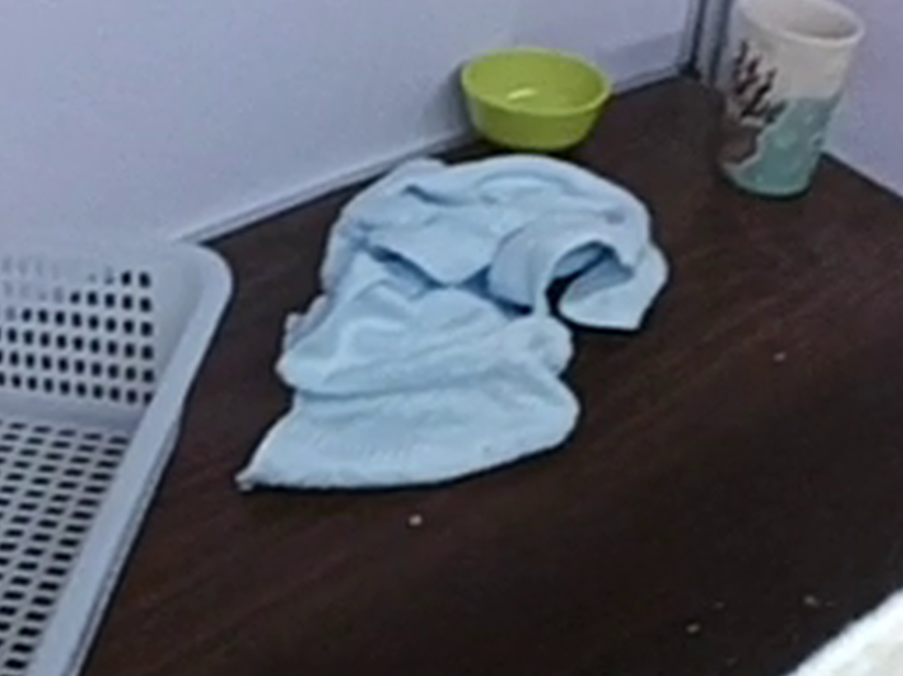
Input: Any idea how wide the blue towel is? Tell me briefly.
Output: 15.4 centimetres
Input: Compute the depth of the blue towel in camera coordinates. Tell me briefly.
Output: 63.2 centimetres, roughly.
